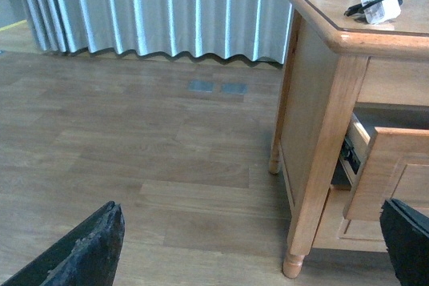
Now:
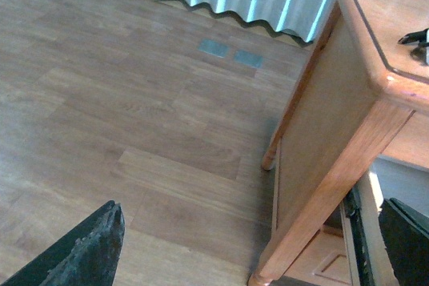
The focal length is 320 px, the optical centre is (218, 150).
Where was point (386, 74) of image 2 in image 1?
[339, 33]
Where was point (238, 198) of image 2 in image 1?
[255, 202]
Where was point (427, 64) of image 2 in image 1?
[368, 23]
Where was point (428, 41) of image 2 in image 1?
[363, 5]
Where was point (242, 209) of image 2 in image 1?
[261, 210]
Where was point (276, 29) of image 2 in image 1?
[253, 59]
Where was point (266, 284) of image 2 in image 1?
[300, 264]
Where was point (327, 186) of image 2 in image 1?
[324, 142]
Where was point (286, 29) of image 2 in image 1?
[262, 57]
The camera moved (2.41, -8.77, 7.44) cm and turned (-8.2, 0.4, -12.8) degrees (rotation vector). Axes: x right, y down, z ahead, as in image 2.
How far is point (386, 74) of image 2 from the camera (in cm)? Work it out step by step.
Same point in image 1: (339, 33)
Lens distortion: small
Corrected for the turn = (339, 33) rotated by (8.2, -0.4, 12.8) degrees = (373, 11)
Shift in y = 11 - 74 = -63 px
Pixels from centre = 11 - 150 = -139 px
Depth = (focal length * move down - pixels from centre * move ahead) / shift = (320 * (-8.77) - (-139) * 7.44) / (-63) = (-2806.4 - (-1034.16)) / (-63) = -1772.24 / (-63) = 28.1 cm
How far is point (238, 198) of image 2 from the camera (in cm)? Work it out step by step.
Same point in image 1: (255, 202)
Lens distortion: small
Corrected for the turn = (255, 202) rotated by (8.2, -0.4, 12.8) degrees = (245, 163)
Shift in y = 163 - 198 = -35 px
Pixels from centre = 163 - 150 = 13 px
Depth = (focal length * move down - pixels from centre * move ahead) / shift = (320 * (-8.77) - 13 * 7.44) / (-35) = (-2806.4 - 96.72) / (-35) = -2903.12 / (-35) = 82.9 cm
